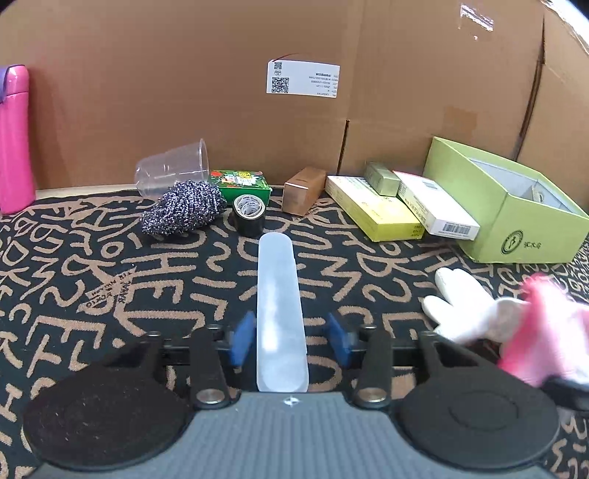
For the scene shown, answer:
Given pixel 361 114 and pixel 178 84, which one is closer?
pixel 178 84

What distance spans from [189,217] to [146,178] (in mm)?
93

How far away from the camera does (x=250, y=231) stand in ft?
0.773

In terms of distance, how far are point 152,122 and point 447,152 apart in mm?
368

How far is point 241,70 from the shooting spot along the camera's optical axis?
9.72 inches

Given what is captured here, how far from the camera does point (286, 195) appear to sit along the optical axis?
10.45 inches

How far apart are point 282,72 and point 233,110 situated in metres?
0.072

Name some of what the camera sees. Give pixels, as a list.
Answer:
- frosted case (280,313)

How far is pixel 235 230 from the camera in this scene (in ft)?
0.797

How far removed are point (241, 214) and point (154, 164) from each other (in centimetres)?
12.4

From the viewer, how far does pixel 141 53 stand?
0.697 ft

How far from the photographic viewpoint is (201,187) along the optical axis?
22.7cm

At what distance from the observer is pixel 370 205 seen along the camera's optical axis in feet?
0.873

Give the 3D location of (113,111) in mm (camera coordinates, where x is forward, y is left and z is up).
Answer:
(249, 220, 168)

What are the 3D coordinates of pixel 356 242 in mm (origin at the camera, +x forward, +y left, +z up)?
(249, -62, 5)

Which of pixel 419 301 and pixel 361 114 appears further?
pixel 361 114

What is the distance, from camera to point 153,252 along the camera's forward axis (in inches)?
8.07
